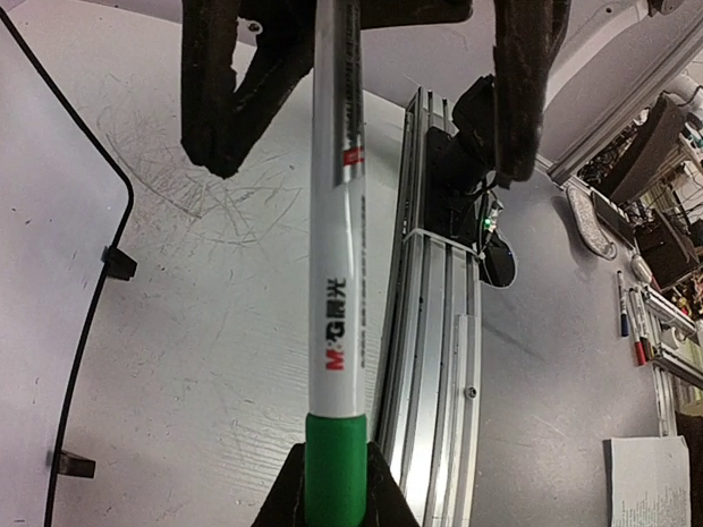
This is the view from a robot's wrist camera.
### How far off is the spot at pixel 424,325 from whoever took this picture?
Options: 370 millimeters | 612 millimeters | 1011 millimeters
370 millimeters

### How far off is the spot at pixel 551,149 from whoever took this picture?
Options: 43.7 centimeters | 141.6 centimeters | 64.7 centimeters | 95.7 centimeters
64.7 centimeters

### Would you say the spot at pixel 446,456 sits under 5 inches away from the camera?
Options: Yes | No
No

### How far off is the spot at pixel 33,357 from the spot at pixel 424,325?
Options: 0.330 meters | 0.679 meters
0.330 meters

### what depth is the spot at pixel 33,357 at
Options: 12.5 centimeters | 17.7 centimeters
17.7 centimeters

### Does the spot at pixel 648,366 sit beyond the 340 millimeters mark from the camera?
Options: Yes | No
Yes

